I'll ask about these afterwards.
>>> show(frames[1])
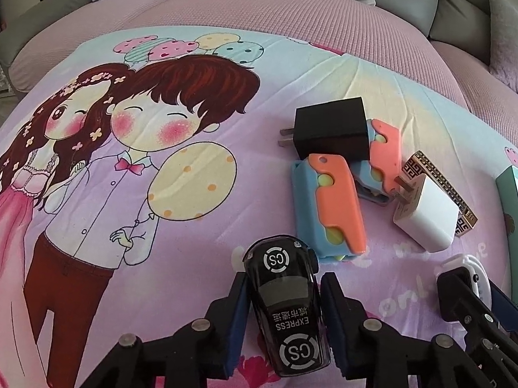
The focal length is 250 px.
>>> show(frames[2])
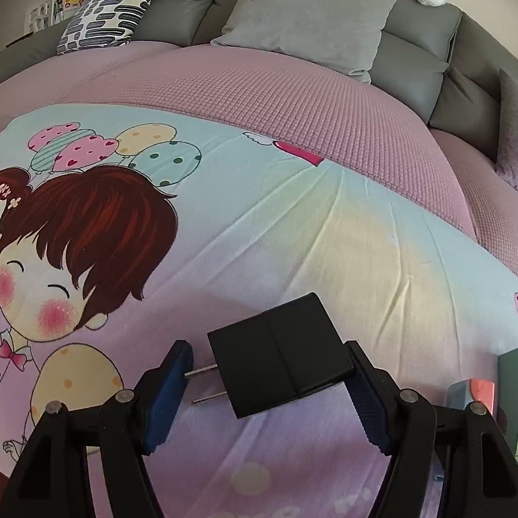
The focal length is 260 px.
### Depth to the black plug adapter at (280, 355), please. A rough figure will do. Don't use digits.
Ninety-five millimetres.

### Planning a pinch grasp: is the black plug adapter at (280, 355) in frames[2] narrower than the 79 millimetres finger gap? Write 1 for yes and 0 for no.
1

